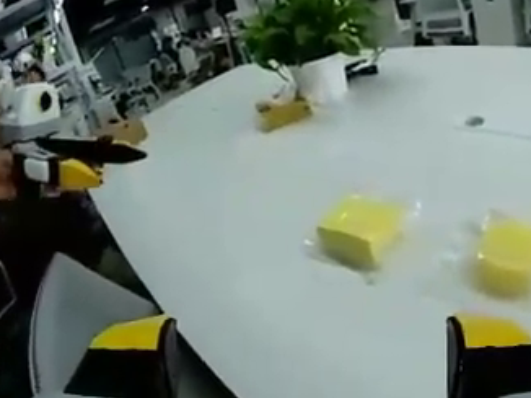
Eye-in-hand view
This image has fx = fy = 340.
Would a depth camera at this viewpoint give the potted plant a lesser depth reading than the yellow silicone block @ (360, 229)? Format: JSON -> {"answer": "no"}
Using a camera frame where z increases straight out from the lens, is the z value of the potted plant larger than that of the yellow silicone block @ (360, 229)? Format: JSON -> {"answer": "yes"}
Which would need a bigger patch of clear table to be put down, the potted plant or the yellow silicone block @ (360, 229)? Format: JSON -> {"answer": "the potted plant"}
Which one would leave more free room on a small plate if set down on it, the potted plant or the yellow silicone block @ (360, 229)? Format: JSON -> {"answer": "the yellow silicone block"}
